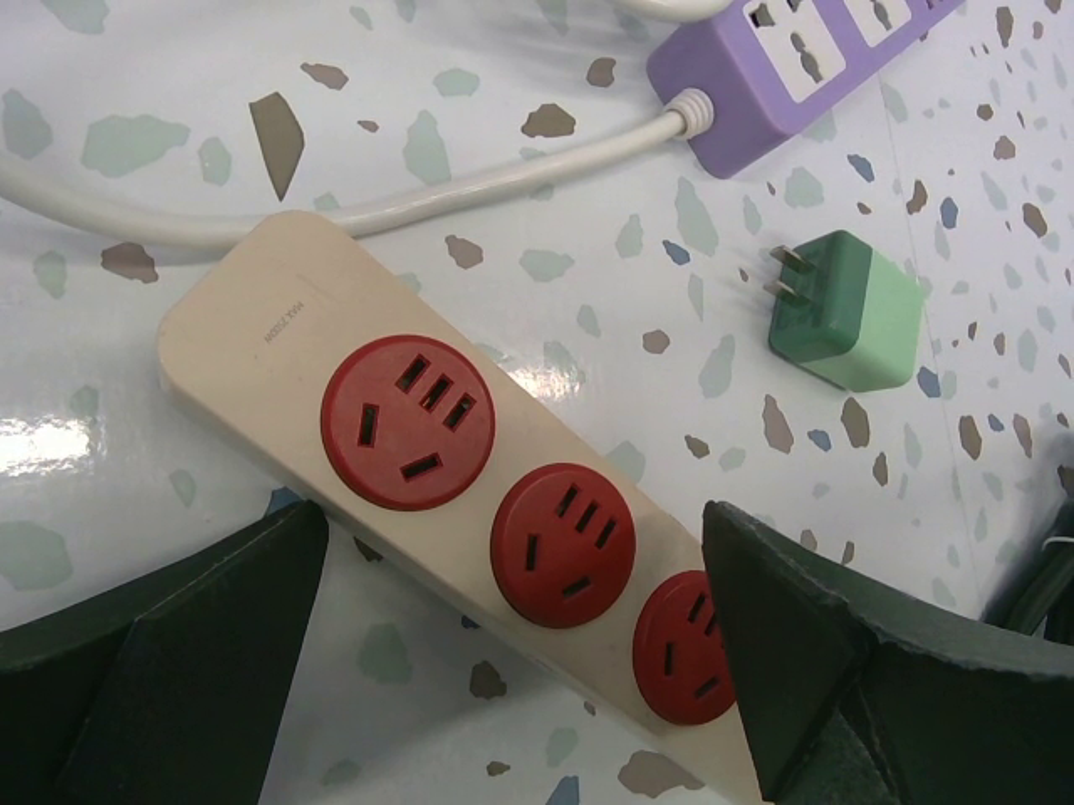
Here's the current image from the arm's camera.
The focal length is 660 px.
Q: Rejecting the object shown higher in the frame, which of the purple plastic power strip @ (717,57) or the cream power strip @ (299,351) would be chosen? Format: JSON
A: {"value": "the cream power strip"}
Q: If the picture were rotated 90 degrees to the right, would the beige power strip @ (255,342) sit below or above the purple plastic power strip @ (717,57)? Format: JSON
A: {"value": "above"}
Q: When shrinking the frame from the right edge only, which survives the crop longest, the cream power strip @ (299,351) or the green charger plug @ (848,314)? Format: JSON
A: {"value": "the cream power strip"}
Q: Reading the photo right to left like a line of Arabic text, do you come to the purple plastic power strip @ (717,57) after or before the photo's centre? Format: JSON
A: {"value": "before"}
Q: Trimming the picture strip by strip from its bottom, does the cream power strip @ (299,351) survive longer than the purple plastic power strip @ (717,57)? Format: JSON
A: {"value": "no"}
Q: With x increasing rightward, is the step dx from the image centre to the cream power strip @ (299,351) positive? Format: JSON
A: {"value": "no"}
